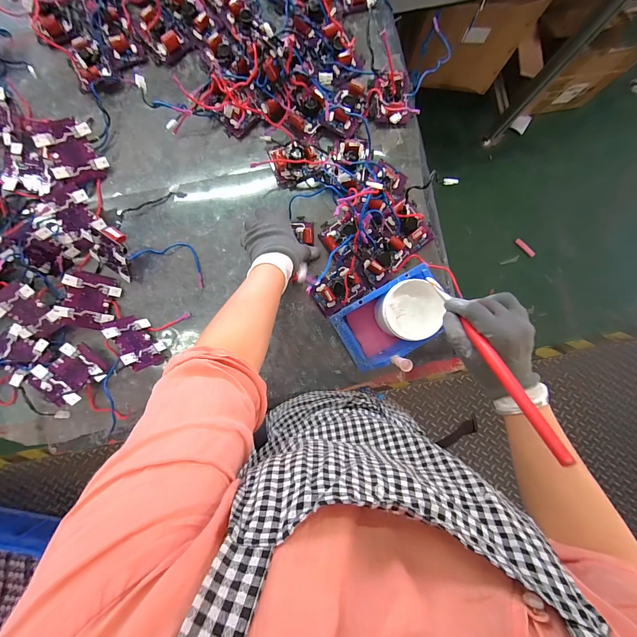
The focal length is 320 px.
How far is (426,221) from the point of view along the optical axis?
0.61 metres

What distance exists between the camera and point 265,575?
0.17 meters

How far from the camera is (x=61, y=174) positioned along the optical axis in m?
0.57

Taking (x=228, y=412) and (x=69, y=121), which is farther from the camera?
(x=69, y=121)

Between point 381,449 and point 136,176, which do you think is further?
point 136,176

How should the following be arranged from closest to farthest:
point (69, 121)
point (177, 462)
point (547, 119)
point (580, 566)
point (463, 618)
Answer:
point (463, 618)
point (177, 462)
point (580, 566)
point (69, 121)
point (547, 119)

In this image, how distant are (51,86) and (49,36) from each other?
3.17 inches

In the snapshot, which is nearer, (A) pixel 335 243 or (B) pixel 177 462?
(B) pixel 177 462

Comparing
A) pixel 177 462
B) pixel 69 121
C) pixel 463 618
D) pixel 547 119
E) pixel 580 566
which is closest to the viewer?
pixel 463 618

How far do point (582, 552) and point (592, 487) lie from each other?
0.07 metres

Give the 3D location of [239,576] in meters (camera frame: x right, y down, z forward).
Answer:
(-0.040, 0.131, 0.164)

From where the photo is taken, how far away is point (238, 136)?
23.60 inches

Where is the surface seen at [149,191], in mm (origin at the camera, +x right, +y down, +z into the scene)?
(-316, -237, 605)

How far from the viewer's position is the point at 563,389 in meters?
0.37

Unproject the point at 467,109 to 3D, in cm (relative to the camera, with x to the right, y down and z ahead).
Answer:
(61.5, -86.4, 133.9)

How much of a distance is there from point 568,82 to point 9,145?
167.5cm

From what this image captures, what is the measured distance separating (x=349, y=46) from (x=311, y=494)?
0.71m

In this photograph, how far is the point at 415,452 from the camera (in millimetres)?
311

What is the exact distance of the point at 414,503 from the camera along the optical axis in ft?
0.70

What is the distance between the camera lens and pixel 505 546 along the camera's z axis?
8.25 inches

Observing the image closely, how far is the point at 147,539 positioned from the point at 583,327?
1.74 m

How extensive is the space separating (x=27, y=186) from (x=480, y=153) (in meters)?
1.47

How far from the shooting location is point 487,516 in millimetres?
230
